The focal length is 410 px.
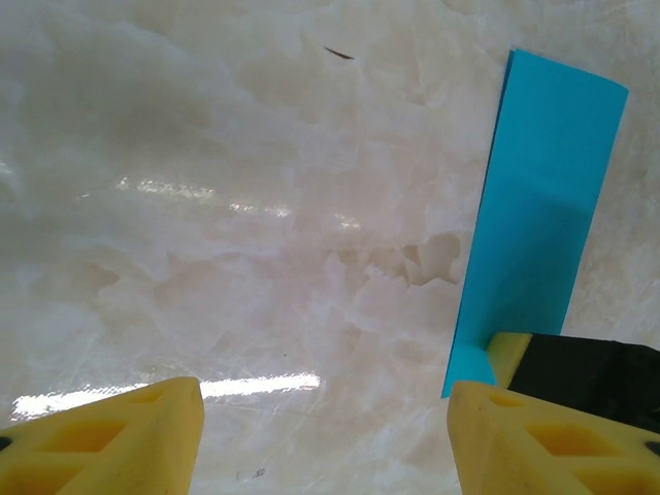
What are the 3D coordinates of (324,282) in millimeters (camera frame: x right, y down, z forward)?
(0, 13, 174)

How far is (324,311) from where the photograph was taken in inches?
6.98

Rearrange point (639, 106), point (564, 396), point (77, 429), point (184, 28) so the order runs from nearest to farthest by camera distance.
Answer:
point (77, 429), point (184, 28), point (564, 396), point (639, 106)

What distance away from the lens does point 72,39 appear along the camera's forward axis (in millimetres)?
113

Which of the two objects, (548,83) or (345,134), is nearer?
(345,134)

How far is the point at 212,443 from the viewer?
0.162 m

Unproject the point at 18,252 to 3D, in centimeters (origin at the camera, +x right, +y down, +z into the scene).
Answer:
(-8.8, 0.0, 11.6)

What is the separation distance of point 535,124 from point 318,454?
0.690ft

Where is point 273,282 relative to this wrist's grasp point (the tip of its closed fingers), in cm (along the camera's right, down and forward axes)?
(-2.0, -2.2, 6.8)

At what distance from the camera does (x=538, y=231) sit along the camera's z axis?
24.9cm

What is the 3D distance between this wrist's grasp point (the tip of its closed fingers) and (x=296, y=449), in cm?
10.8

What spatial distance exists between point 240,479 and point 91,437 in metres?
0.120

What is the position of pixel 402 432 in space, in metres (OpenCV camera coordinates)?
(0.043, 0.099, 0.221)

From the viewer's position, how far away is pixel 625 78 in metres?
0.265

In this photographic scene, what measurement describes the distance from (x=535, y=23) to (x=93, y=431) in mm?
254

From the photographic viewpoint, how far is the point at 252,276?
15.6 centimetres

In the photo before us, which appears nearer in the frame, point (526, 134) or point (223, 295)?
point (223, 295)

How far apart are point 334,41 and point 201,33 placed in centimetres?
5.1

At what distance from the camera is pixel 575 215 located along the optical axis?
10.53 inches

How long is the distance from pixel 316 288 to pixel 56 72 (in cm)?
11.4

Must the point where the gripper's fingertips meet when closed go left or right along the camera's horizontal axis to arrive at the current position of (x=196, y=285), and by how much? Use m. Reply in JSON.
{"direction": "left", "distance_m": 0.046}

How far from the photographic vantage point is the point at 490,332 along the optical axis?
9.60 inches

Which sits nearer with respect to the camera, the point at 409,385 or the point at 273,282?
the point at 273,282

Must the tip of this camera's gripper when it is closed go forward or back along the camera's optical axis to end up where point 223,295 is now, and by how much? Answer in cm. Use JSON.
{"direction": "forward", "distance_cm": 5.8}

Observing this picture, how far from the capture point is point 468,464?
8.3cm

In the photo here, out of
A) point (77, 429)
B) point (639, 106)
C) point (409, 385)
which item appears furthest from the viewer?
point (639, 106)

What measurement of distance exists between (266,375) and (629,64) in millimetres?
300
